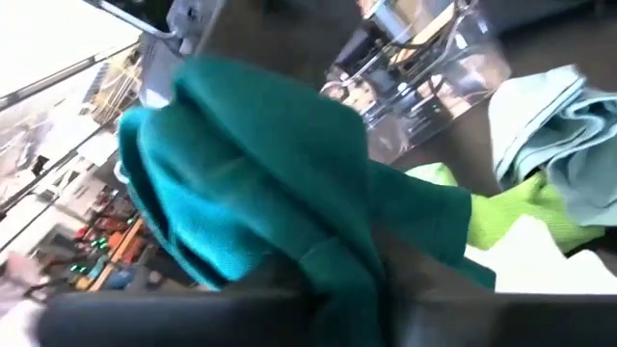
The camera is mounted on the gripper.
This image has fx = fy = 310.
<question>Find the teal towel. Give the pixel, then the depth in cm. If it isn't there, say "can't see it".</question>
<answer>(280, 183), 8.3 cm</answer>
